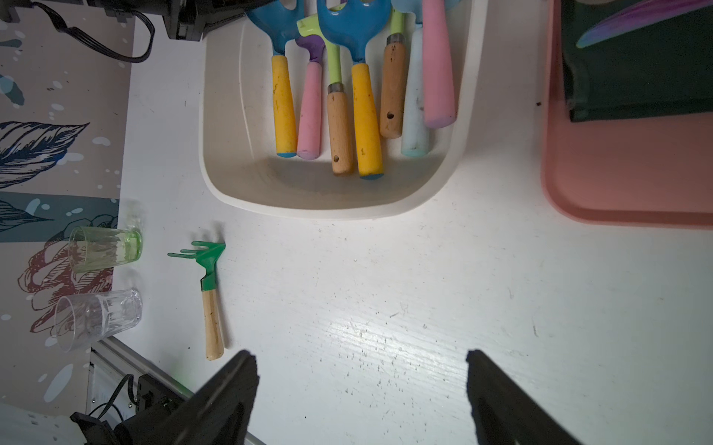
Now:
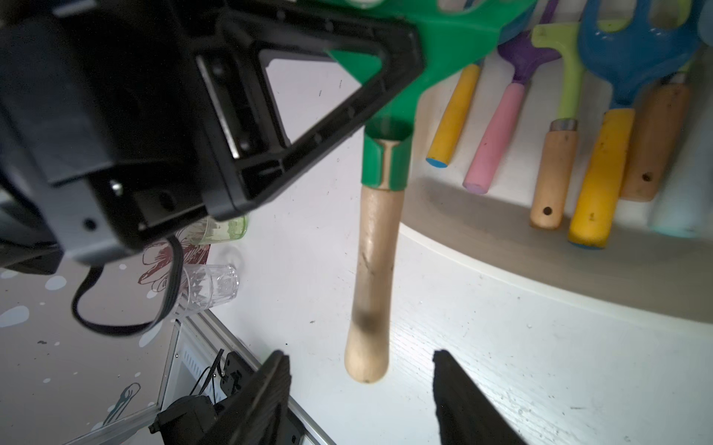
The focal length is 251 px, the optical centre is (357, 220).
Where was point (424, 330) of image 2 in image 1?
[289, 291]
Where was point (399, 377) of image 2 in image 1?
[277, 341]
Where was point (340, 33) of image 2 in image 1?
moved
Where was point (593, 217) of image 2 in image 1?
[363, 152]
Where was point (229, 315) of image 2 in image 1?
[137, 338]
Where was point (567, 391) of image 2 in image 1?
[385, 304]
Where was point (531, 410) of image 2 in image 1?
[367, 329]
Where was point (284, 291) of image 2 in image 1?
[181, 297]
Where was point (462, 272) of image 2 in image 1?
[306, 230]
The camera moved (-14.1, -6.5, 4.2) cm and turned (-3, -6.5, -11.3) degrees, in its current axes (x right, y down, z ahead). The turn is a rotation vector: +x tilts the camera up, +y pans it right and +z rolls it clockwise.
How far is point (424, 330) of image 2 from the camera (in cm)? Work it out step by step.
In image 1: (289, 291)
Lens distortion: small, but non-square pixels can throw off triangulation
Estimated depth ≈ 28.8 cm
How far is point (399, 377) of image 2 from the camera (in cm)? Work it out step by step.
In image 1: (277, 341)
Lens distortion: small, but non-square pixels can throw off triangulation
Estimated depth ≈ 29.9 cm
